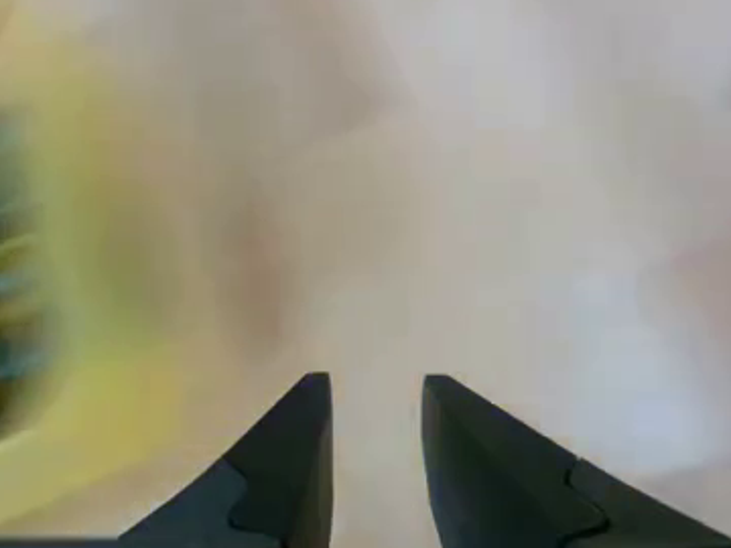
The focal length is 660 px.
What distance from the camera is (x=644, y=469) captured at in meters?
0.159

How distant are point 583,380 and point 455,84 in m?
0.099

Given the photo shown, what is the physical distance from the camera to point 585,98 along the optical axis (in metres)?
0.197

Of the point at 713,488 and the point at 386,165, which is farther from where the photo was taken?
the point at 386,165

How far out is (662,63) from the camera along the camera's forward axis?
0.636 feet

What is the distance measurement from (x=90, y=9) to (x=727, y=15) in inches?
9.30

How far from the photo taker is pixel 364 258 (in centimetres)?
19.8

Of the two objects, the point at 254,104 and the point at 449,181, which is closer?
the point at 449,181

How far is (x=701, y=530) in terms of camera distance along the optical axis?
62 mm

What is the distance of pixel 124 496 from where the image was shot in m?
0.192

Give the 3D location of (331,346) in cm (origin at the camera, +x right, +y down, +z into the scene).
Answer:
(-1.0, 2.1, 19.1)

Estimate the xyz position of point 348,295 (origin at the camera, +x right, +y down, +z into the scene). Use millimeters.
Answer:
(-5, 6, 195)

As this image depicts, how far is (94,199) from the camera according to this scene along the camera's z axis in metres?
0.206

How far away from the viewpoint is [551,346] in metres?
0.175

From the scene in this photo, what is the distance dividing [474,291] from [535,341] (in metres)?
0.022

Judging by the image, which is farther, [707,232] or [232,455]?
[707,232]

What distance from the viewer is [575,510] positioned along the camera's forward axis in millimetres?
64

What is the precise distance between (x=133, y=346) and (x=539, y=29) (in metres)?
0.157

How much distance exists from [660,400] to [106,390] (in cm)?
13.7

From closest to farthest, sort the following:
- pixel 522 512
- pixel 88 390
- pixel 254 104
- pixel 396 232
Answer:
pixel 522 512 < pixel 88 390 < pixel 396 232 < pixel 254 104

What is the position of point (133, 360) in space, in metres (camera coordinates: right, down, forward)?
(-0.068, 0.025, 0.186)

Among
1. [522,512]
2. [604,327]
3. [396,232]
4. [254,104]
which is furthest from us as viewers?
[254,104]
